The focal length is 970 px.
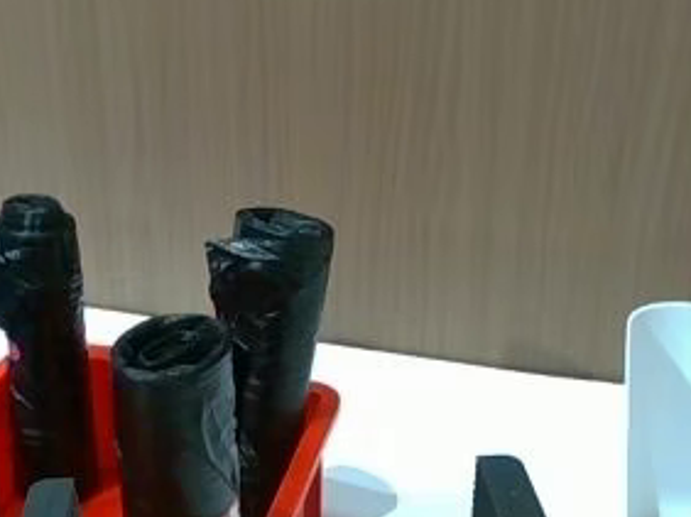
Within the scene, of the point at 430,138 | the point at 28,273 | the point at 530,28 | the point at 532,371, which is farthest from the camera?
the point at 532,371

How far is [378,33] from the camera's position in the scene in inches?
22.61

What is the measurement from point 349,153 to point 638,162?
17.1 centimetres

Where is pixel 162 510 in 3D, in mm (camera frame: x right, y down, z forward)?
(-65, 89, 344)

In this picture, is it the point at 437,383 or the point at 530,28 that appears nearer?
the point at 530,28

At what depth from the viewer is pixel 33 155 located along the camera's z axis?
0.662 m

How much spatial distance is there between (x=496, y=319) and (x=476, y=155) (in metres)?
0.112

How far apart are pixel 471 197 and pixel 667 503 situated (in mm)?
205

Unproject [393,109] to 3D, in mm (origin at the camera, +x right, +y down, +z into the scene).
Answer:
(29, -92, 593)

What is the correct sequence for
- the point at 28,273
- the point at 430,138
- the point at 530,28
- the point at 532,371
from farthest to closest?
the point at 532,371
the point at 430,138
the point at 530,28
the point at 28,273

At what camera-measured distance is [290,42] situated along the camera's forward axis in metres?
0.589

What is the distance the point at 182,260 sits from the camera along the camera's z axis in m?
0.671

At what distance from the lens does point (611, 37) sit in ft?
1.801

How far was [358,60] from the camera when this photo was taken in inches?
23.00

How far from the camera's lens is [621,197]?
23.09 inches

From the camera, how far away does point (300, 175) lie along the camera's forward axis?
624 millimetres

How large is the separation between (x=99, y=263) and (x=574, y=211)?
1.082 feet

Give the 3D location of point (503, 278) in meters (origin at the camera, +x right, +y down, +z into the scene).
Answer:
(0.099, 0.012, 0.625)

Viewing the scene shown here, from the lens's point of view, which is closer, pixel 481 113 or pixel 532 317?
pixel 481 113

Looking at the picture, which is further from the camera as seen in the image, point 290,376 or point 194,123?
point 194,123

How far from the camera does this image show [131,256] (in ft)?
2.227

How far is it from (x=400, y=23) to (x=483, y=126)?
7.9cm

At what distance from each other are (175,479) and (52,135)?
38.2 centimetres
